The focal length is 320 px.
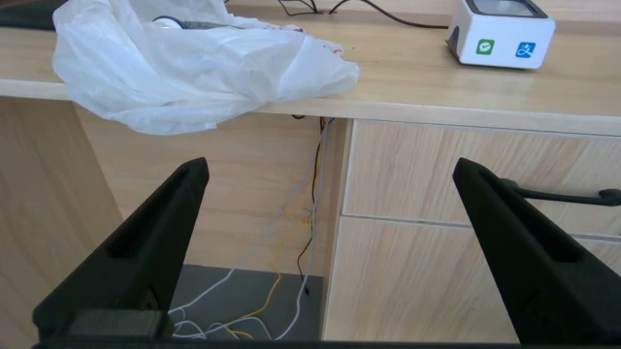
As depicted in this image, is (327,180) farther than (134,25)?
Yes

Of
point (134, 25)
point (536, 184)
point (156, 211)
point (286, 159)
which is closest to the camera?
point (156, 211)

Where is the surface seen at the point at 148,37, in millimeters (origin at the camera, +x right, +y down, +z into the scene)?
(-124, -113, 244)

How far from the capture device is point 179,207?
0.334ft

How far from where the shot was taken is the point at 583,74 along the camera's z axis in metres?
0.380

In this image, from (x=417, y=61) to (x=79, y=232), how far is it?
105.0 centimetres

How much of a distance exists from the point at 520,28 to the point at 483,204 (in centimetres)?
36.8

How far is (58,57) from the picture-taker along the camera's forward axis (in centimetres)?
27.8

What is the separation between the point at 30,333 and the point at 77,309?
3.670 ft

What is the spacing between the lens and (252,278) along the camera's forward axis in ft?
3.866

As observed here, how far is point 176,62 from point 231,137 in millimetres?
650

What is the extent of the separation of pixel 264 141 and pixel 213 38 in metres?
0.659

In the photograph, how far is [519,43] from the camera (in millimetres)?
372

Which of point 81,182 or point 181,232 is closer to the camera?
point 181,232

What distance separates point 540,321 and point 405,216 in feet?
1.065

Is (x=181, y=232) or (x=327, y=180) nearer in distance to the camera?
(x=181, y=232)

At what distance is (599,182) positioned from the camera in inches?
13.34

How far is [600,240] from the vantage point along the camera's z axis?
396 millimetres

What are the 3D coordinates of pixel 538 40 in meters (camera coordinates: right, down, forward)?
(0.273, -0.169, 0.369)

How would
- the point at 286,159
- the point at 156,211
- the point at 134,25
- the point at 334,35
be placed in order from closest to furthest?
the point at 156,211
the point at 134,25
the point at 334,35
the point at 286,159

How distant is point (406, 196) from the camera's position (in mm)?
375

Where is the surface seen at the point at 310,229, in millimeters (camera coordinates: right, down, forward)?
(10, 156, 1042)

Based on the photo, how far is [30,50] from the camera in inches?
16.60
